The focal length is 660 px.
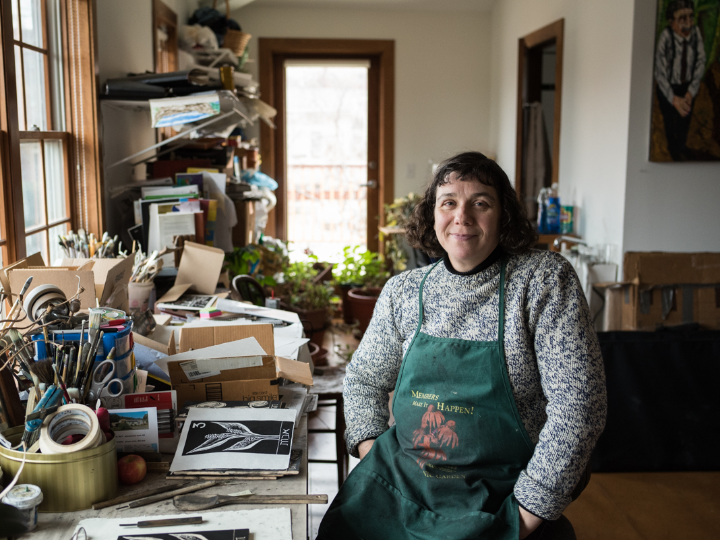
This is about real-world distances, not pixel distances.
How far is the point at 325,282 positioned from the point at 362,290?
0.30 meters

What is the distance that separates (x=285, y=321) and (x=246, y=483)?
3.49 feet

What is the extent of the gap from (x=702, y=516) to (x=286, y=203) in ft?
13.7

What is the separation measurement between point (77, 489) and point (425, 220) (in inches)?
39.1

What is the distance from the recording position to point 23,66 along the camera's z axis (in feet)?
7.55

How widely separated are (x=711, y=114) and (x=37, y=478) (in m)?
3.20

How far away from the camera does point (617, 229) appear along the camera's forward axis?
329 cm

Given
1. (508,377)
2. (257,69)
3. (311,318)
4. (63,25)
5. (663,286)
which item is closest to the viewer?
(508,377)

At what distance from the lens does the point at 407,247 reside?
5029 millimetres

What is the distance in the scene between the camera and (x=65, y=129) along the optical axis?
265 cm

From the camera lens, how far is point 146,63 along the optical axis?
355cm

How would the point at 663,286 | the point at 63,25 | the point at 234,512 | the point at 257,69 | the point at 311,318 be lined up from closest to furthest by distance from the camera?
the point at 234,512 → the point at 63,25 → the point at 663,286 → the point at 311,318 → the point at 257,69

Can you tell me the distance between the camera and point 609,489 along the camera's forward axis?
2.68 metres

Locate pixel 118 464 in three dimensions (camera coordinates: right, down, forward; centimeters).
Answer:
(-44, 36, 121)

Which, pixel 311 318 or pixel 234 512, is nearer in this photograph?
pixel 234 512

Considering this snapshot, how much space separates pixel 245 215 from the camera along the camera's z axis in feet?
12.1

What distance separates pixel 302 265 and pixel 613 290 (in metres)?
2.16

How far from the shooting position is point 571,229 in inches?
152

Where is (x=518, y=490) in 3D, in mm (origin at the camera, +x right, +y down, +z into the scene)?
(323, 451, 1345)

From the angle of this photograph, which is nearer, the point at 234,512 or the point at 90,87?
the point at 234,512

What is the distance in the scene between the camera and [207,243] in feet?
9.97

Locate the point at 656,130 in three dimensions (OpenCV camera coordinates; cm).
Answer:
(142, -67, 314)

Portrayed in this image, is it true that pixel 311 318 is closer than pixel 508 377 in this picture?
No
